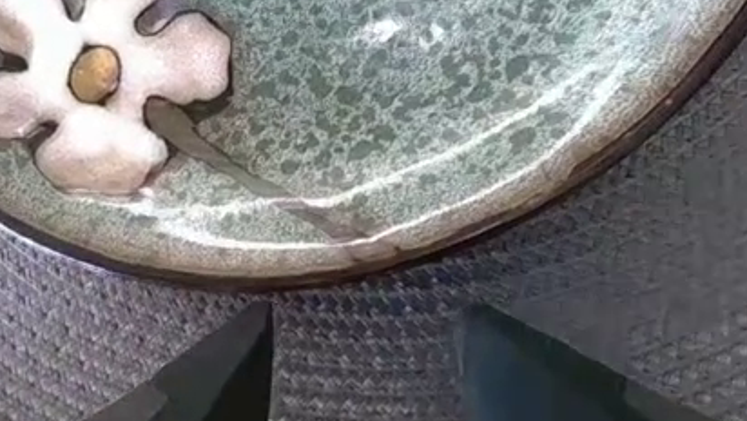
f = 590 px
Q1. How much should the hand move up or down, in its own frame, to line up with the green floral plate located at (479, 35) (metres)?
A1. 0.052 up

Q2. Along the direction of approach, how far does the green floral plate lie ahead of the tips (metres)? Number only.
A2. 0.038

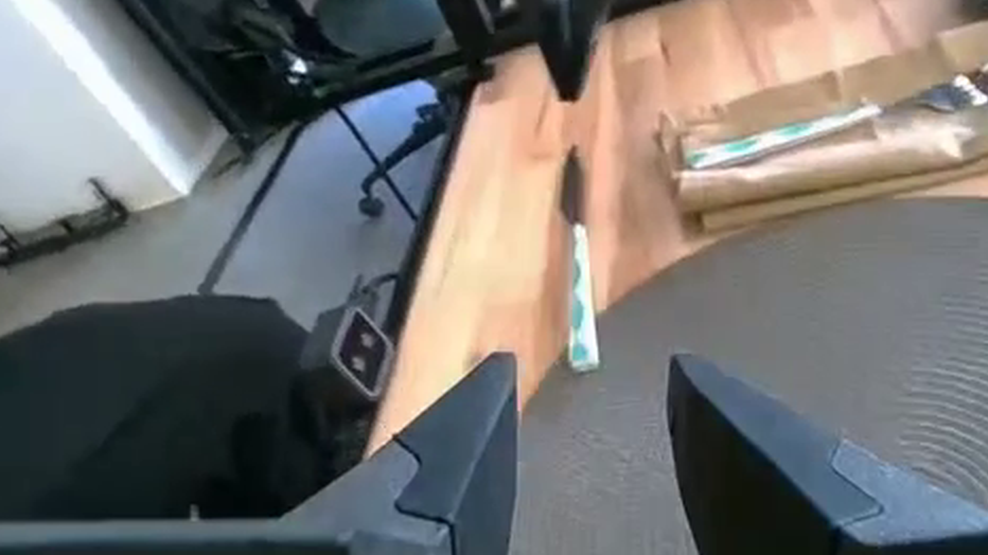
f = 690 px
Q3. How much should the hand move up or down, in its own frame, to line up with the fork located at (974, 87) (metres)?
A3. 0.014 up

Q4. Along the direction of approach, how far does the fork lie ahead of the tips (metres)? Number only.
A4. 0.323

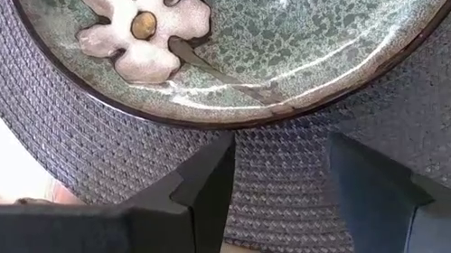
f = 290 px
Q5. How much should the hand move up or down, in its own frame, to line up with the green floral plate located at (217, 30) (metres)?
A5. 0.037 up

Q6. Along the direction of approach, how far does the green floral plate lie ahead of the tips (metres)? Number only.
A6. 0.040

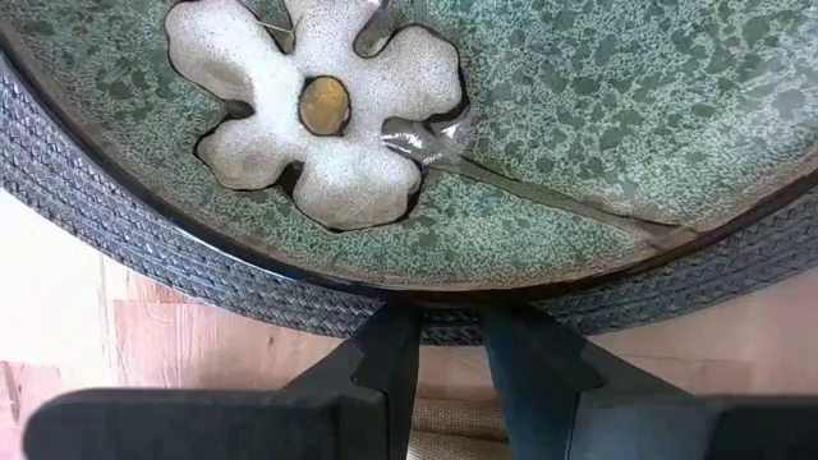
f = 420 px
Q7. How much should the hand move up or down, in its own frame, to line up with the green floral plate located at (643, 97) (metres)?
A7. 0.053 up

